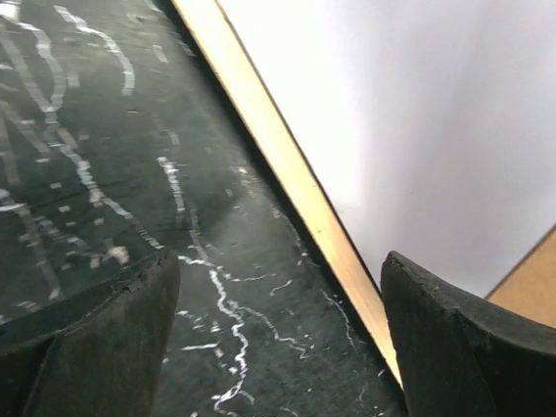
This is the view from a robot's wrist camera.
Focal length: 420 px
In this image, the depth of pixel (411, 351) is roughly 114mm.
Out of pixel (274, 223) and pixel (546, 23), closest to the camera is pixel (274, 223).
Pixel (353, 306) sits 234mm from the camera.
The scene depth at pixel (56, 142) is 174mm.
The distance from the camera to pixel (211, 24) comes out to 170mm.
Pixel (411, 351) and pixel (274, 223) sit about 119mm from each other.
From the viewpoint of this photo, pixel (508, 400) is 65mm away.
